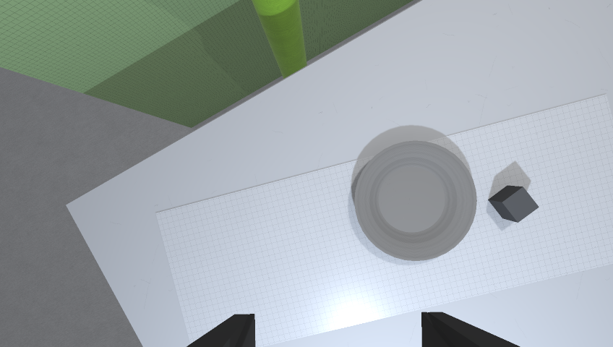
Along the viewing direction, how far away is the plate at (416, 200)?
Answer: 43.8 cm
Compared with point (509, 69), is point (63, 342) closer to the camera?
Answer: No
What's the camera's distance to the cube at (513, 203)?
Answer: 40.2 cm
